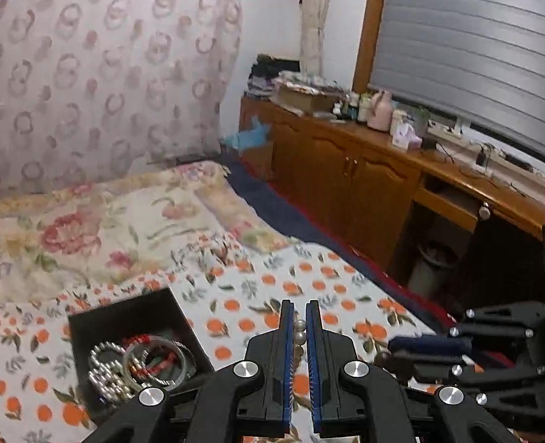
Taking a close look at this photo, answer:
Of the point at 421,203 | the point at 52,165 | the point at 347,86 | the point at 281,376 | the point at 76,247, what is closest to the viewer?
the point at 281,376

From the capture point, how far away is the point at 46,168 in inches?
62.41

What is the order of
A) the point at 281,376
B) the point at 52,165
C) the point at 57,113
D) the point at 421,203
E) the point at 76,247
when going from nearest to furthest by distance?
1. the point at 281,376
2. the point at 76,247
3. the point at 421,203
4. the point at 57,113
5. the point at 52,165

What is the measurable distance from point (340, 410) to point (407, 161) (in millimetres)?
1424

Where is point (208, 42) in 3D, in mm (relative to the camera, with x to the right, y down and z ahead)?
(-471, -1254, 1845)

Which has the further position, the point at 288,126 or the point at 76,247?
the point at 288,126

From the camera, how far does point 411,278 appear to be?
164.6 centimetres

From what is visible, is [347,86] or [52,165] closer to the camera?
[52,165]

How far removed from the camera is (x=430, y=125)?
1.58m

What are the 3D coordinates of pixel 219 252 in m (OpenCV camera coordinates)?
(-0.142, 0.081, 0.801)

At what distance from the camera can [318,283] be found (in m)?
0.46

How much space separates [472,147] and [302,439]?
1.65m

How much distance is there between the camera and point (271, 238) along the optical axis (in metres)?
1.03

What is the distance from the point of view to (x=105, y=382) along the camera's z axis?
9.44 inches

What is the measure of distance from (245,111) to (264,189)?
3.854ft

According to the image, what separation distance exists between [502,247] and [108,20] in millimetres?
2250

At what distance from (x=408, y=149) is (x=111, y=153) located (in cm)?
186.5

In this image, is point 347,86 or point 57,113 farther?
point 347,86

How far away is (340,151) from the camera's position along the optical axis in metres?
1.62

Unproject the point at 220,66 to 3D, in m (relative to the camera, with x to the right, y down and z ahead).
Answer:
(-0.395, -1.129, 1.991)

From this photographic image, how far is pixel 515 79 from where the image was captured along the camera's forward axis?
1083 millimetres

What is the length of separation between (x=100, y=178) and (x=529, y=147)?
265.9 cm

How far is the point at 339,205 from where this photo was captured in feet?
5.63
